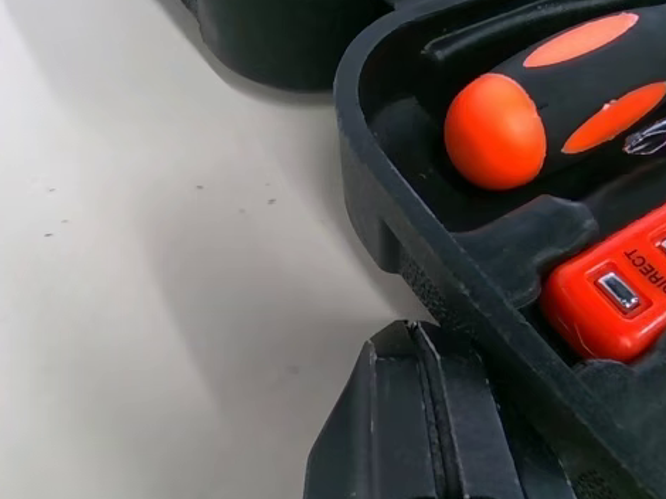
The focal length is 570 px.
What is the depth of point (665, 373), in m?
0.087
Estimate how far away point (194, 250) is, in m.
0.112
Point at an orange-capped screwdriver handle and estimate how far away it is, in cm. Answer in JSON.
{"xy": [581, 77], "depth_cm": 11.0}
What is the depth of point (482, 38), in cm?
11.7
